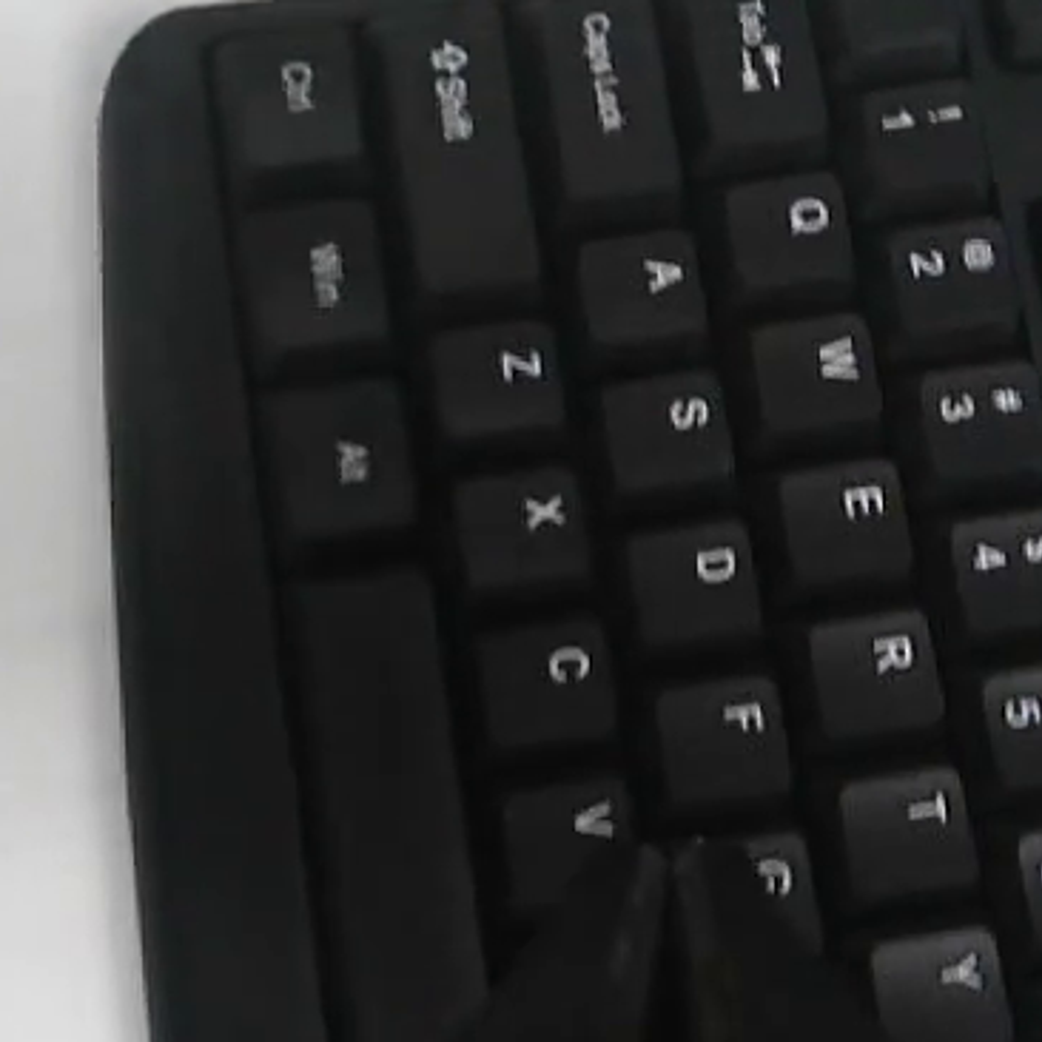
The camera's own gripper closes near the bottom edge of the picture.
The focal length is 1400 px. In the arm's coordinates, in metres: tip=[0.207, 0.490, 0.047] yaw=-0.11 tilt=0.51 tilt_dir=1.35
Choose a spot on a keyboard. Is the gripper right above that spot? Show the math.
Keyboard: pixel (710, 556)
Where the gripper would land: (639, 977)
Gap right in the image ≈ 0.008 m
Gap up in the image ≈ 0.048 m
Image right, in the arm's axes = (cos(yaw), sin(yaw)) = (cos(-0.11), sin(-0.11)) = (0.994, -0.110)
Image up, in the arm's axes = (-sin(yaw), cos(yaw)) = (0.110, 0.994)
Move = gap right * image right + gap up * image up = 0.008 * (0.994, -0.110) + 0.048 * (0.110, 0.994) = (0.013, 0.047) m
Goal = tip + move = (0.207, 0.490) + (0.013, 0.047) = (0.220, 0.537) m
Distance to move = sqrt(0.013^2 + 0.047^2) = 0.049 m
Lined up (within 0.02 m)? 0.049 >= 0.02, so no
